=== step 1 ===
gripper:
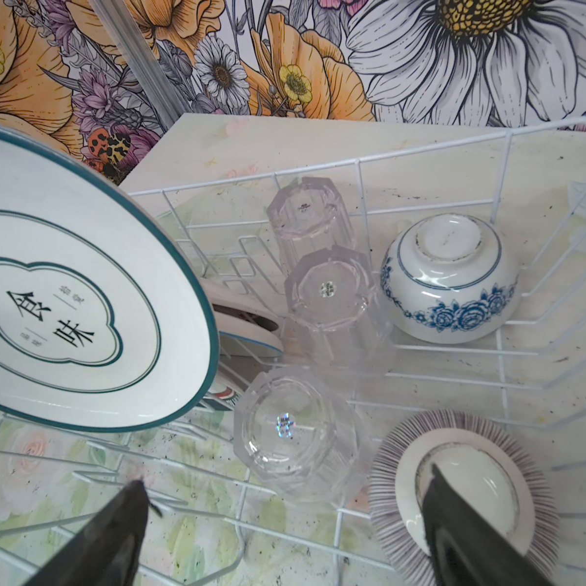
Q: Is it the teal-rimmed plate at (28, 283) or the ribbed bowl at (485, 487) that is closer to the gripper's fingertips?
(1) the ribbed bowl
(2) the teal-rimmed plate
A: 1
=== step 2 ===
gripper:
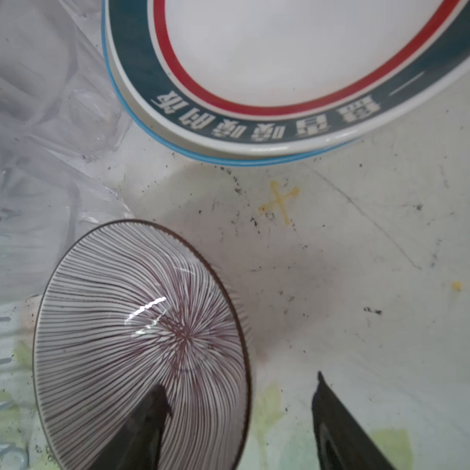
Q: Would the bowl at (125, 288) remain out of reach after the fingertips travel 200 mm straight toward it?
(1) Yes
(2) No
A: 2
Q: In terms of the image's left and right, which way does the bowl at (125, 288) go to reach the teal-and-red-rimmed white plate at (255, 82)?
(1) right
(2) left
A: 1
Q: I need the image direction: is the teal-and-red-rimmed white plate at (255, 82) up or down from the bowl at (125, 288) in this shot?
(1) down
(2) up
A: 2
